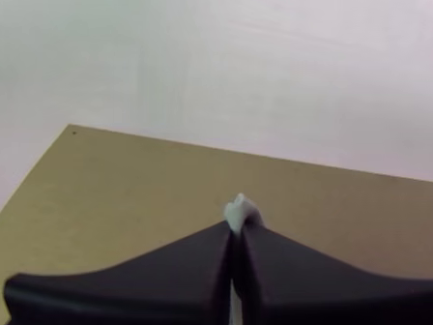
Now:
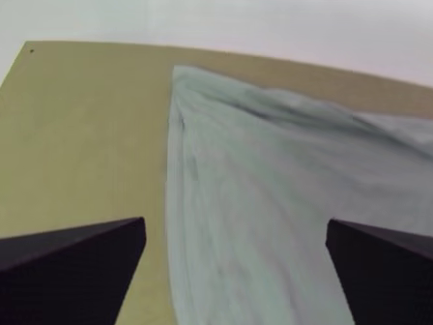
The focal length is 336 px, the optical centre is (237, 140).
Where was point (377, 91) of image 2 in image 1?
[397, 192]
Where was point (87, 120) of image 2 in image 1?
[126, 200]
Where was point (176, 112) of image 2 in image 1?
[212, 203]
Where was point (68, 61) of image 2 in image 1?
[109, 148]
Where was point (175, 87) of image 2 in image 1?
[211, 182]
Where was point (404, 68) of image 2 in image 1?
[421, 170]
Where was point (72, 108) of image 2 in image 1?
[111, 189]
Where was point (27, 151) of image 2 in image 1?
[64, 217]
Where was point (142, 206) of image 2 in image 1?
hidden
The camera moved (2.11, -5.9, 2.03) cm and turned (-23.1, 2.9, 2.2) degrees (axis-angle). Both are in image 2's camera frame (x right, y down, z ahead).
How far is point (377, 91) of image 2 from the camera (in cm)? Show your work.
Match in image 1: (397, 192)
Lens distortion: too large to triangulate
Depth by eye ≈ 53.8 cm
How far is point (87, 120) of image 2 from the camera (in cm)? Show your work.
Match in image 1: (126, 200)
Lens distortion: too large to triangulate
Depth by eye ≈ 39.3 cm
